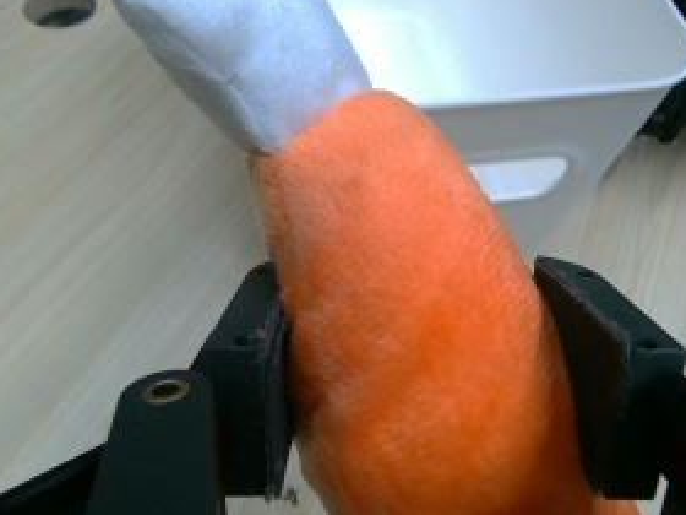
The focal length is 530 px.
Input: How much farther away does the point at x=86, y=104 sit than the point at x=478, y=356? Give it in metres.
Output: ~0.279 meters
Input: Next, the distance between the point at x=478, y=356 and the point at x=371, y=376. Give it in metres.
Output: ~0.017 meters
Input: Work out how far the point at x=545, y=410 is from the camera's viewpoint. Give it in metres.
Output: ~0.081 meters
